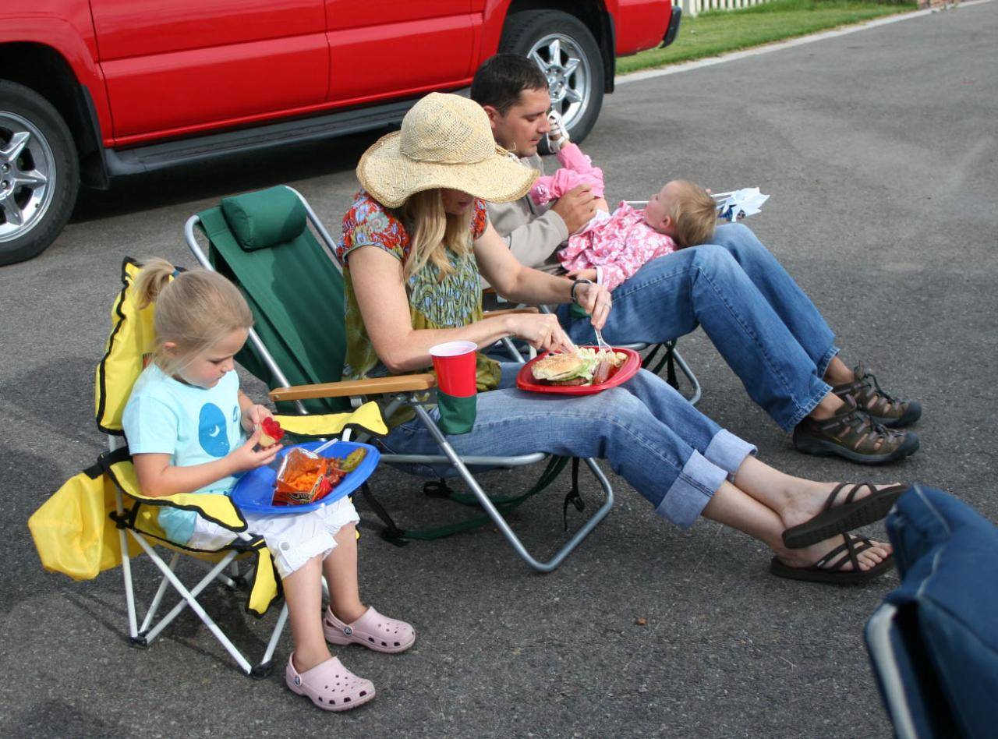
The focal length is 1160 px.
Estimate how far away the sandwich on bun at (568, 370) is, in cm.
350.8
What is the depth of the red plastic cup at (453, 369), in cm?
322.9
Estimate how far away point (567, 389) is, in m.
3.506
